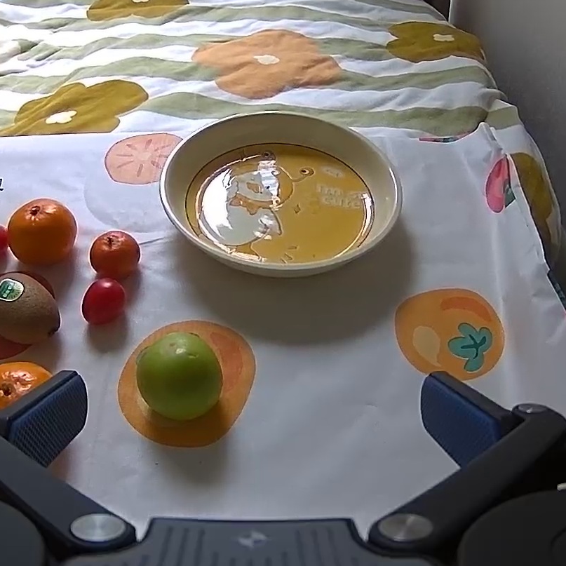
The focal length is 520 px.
From the camera's view, which side of the orange at x=41, y=228 should you push, right or left, to slide it away from the green apple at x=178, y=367? Answer in JSON. Answer: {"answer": "right"}
If the image is split into two equal columns numbered 0 and 1 from the left, which holds the green apple, column 1 or column 0? Answer in JSON. Answer: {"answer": "column 0"}
If the orange at x=41, y=228 were slid straight up to the top edge of the photo, would it still be in the right half? Answer in JSON. Answer: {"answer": "no"}
